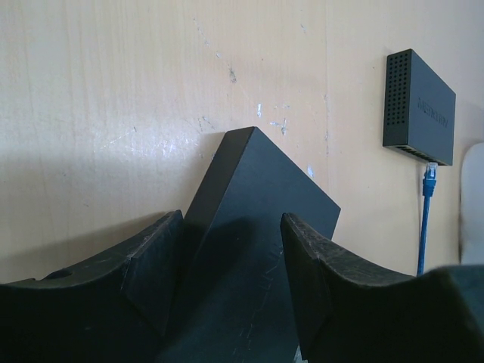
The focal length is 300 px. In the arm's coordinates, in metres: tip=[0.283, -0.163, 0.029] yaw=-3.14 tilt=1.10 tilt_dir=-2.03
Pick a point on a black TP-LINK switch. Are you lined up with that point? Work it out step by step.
Black TP-LINK switch: at (419, 98)
Where the gripper would land if it went straight down: (232, 218)
Gap right in the image ≈ 0.243 m
Gap up in the image ≈ 0.111 m
Image right, in the arm's axes = (cos(yaw), sin(yaw)) = (cos(-3.14), sin(-3.14)) = (-1.000, -0.002)
Image up, in the arm's axes = (-sin(yaw), cos(yaw)) = (0.002, -1.000)
Move = gap right × image right + gap up × image up = 0.243 × (-1.000, -0.002) + 0.111 × (0.002, -1.000) = (-0.243, -0.111) m
Target = tip + move = (0.283, -0.163) + (-0.243, -0.111) = (0.040, -0.274) m
Length of the move = √((-0.243)² + (-0.111)²) = 0.267 m
Lined up (within 0.02 m)? 0.267 ≥ 0.02, so no
